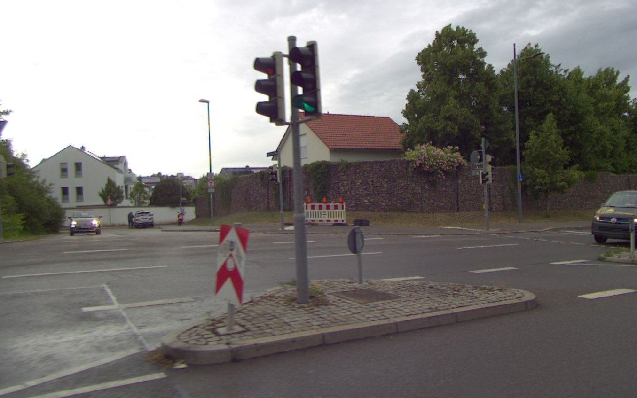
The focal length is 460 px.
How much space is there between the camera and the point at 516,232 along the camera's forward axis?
1980cm

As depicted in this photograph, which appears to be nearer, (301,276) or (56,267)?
(301,276)

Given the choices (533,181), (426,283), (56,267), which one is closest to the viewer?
(426,283)

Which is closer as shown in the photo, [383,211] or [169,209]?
[383,211]

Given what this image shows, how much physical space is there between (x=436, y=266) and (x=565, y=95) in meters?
32.0

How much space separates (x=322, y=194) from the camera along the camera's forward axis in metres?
27.2

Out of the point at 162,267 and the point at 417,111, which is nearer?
the point at 162,267

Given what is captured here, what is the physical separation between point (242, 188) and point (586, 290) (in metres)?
30.5

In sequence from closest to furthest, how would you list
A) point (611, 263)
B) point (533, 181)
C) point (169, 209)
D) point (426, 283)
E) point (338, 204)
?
point (426, 283)
point (611, 263)
point (338, 204)
point (533, 181)
point (169, 209)

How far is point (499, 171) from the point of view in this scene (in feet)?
101

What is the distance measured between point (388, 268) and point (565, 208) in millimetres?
29007

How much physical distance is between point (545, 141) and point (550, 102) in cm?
800

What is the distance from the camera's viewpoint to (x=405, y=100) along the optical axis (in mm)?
35753

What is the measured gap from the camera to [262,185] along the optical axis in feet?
110

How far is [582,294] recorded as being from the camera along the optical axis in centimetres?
738

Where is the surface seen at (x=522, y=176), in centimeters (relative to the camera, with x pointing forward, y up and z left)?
(3161, 144, -1373)

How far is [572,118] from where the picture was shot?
36.8m

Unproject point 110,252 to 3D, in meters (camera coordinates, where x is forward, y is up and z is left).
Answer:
(11.49, -1.29, 5.23)

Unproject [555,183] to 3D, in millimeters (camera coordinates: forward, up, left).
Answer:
(30112, 931, -15120)

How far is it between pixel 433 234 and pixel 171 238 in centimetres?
974

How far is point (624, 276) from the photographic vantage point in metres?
9.34

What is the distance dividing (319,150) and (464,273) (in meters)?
31.9

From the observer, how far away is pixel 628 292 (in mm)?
7712
